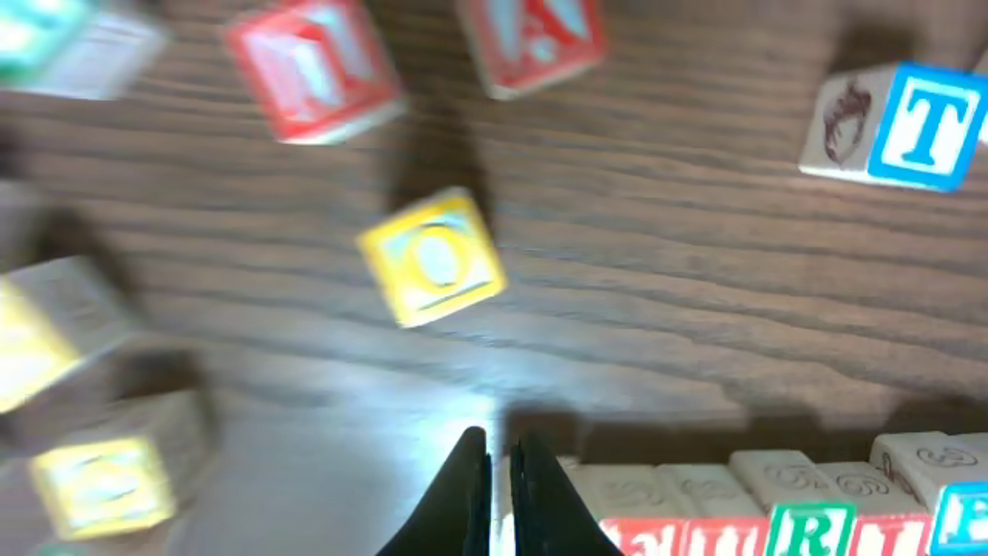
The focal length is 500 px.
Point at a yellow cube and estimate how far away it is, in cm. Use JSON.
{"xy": [426, 249], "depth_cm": 13.7}
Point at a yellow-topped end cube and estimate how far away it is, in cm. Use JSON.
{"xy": [101, 484], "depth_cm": 14.7}
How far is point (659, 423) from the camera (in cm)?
19.1
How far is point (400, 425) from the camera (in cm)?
18.3
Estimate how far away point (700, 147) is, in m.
0.17
